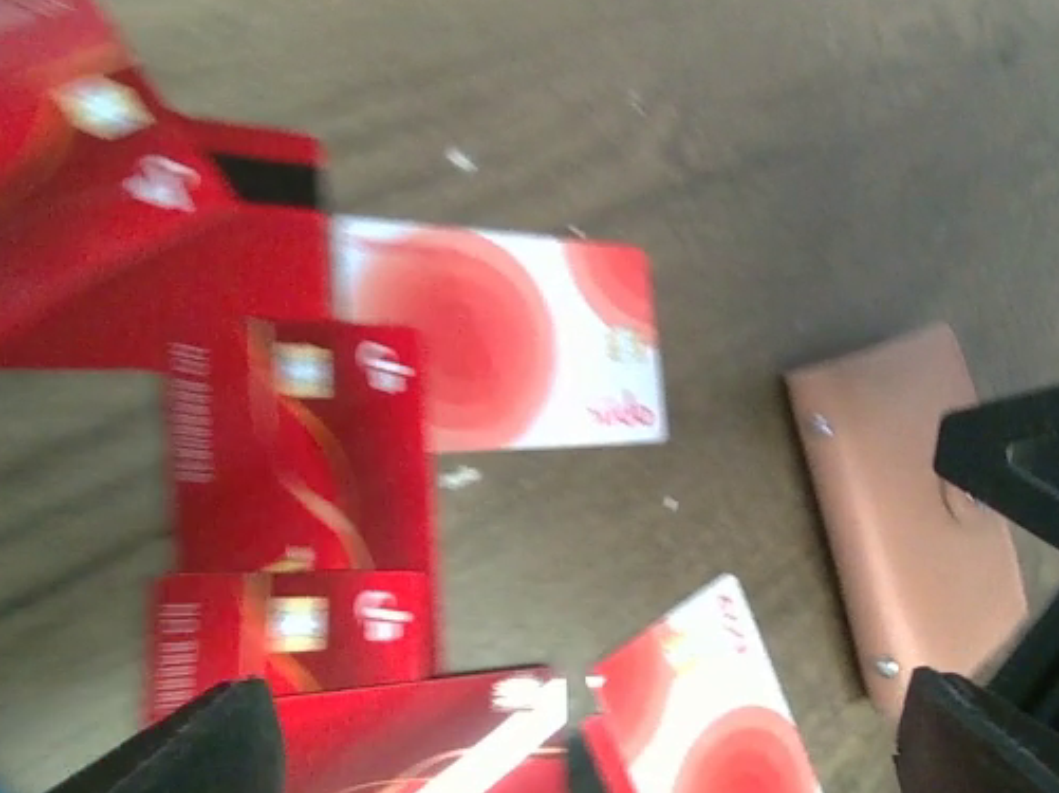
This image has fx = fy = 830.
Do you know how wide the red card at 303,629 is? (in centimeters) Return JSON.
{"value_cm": 2.4}
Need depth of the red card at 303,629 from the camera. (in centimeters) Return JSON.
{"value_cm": 16.8}
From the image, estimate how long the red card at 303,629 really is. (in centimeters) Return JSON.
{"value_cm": 5.6}
